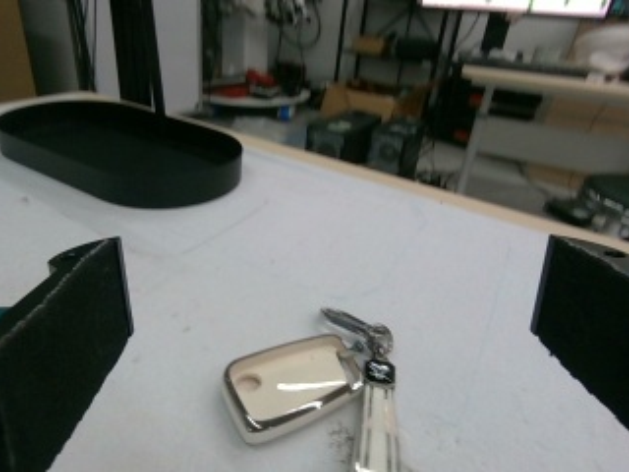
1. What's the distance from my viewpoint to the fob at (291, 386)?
It's 20.3cm away.
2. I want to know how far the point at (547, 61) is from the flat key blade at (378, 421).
Somewhere around 154.4cm.
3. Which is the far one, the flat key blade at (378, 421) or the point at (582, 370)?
The flat key blade at (378, 421) is the more distant one.
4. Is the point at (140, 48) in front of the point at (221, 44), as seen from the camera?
yes
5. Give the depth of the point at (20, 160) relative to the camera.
About 40.5cm from the camera.
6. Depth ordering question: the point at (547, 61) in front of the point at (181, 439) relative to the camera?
no
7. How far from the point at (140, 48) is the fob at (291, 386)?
That's roughly 143.4cm.
